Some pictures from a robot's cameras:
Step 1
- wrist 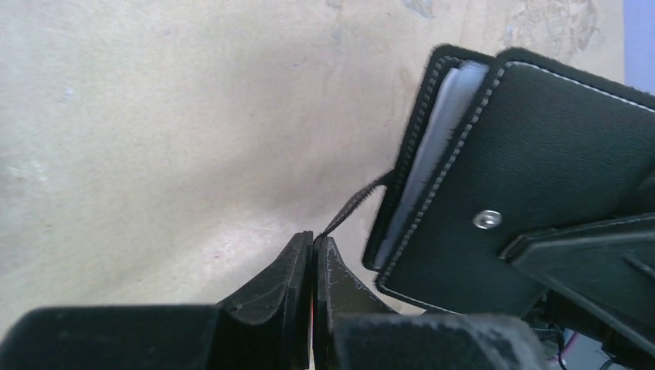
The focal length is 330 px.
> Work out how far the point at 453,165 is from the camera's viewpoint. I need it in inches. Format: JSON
{"estimate_in": 4.4}
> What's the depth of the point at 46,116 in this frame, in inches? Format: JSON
{"estimate_in": 5.8}
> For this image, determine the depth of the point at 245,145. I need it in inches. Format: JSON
{"estimate_in": 7.6}
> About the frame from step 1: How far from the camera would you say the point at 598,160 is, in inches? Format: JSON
{"estimate_in": 4.1}
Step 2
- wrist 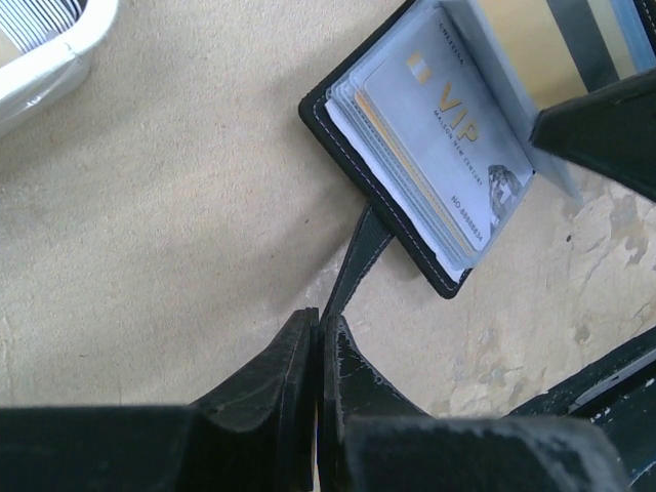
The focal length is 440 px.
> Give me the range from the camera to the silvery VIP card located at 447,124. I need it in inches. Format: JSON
{"estimate_in": 6.4}
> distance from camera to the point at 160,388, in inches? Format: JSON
{"estimate_in": 6.6}
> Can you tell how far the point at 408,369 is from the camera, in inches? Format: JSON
{"estimate_in": 8.4}
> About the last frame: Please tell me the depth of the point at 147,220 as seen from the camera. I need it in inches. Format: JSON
{"estimate_in": 6.2}
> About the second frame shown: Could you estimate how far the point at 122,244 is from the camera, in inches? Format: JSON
{"estimate_in": 6.1}
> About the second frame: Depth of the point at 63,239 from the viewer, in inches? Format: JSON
{"estimate_in": 5.9}
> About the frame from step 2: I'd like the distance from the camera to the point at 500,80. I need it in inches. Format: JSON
{"estimate_in": 6.3}
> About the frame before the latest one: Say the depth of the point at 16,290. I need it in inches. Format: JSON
{"estimate_in": 5.8}
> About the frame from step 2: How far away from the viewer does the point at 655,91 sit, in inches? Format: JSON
{"estimate_in": 4.8}
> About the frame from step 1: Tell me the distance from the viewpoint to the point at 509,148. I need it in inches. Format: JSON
{"estimate_in": 4.1}
